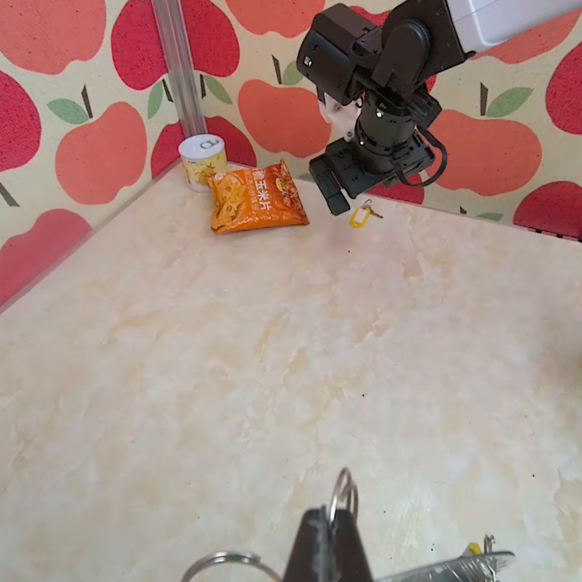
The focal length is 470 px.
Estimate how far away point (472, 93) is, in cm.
68.4
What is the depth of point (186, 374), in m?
0.538
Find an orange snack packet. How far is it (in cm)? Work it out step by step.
Location: (254, 193)
Edge pixels: (215, 200), (298, 192)
Apparent span = sqrt((298 - 215)^2 + (200 - 192)^2) = 83 px
True span: about 12.7 cm
Distance from the camera = focal length * true span / apparent span = 470 * 12.7 / 83 = 71.9 cm
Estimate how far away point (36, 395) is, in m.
0.526
